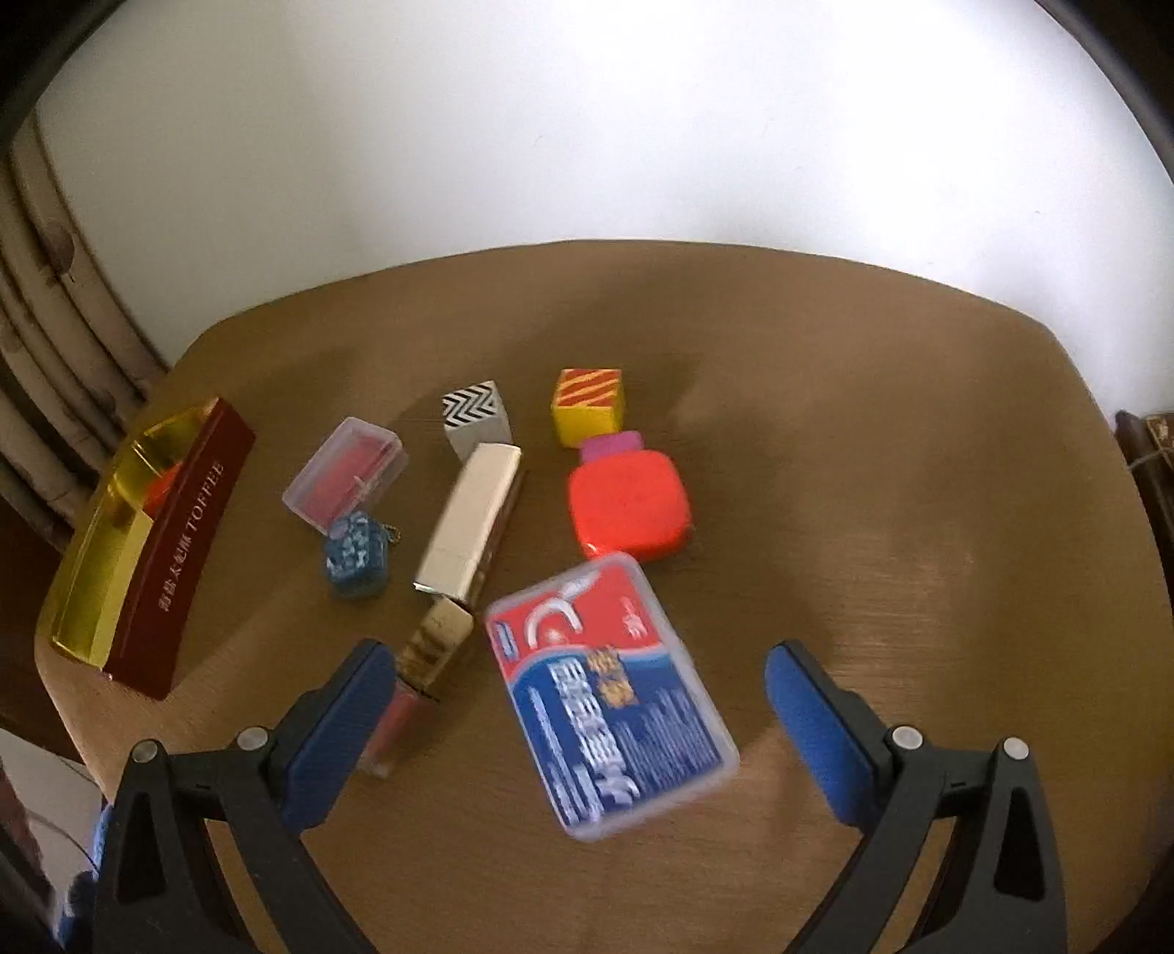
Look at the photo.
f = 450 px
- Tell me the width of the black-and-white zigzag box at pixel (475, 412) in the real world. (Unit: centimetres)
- 3.5 cm.
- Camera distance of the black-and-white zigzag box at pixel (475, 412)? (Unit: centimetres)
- 24.8 cm.
